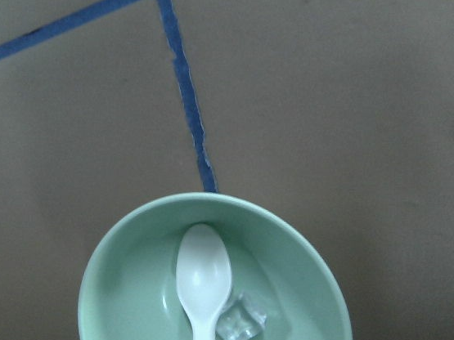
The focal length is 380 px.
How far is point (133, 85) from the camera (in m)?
0.248
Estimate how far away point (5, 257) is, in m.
0.288
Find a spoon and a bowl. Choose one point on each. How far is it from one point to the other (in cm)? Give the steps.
Spoon: pixel (204, 274), depth ≈ 22.1 cm
Bowl: pixel (132, 323), depth ≈ 22.7 cm
Difference in the image plane ≈ 5.3 cm
Depth difference = 22.7 - 22.1 = 0.6 cm
Straight-line distance = √(difference in the image plane² + depth difference²) = √(5.3² + 0.6²) = 5.3 cm
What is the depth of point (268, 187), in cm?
22.8
